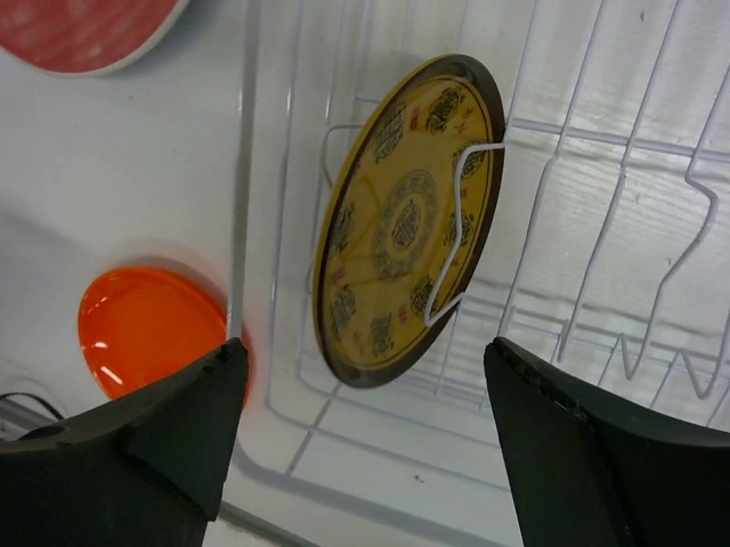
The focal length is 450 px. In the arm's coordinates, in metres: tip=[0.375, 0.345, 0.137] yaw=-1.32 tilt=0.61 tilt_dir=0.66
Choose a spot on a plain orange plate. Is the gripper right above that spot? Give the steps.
Plain orange plate: at (148, 321)
Going straight down, the gripper lands at: (427, 246)
Offset right in the image ≈ -0.216 m
Offset up in the image ≈ -0.070 m
Image right, in the arm's axes = (cos(yaw), sin(yaw)) = (cos(-1.32), sin(-1.32)) = (0.248, -0.969)
Image up, in the arm's axes = (-sin(yaw), cos(yaw)) = (0.969, 0.248)
Move = offset right × image right + offset up × image up = -0.216 × (0.248, -0.969) + (-0.070) × (0.969, 0.248) = (-0.121, 0.192) m
New position = tip + move = (0.375, 0.345) + (-0.121, 0.192) = (0.254, 0.537) m
Distance to move = √((-0.121)² + 0.192²) = 0.227 m
Lined up (within 0.02 m)? 0.227 ≥ 0.02, so no
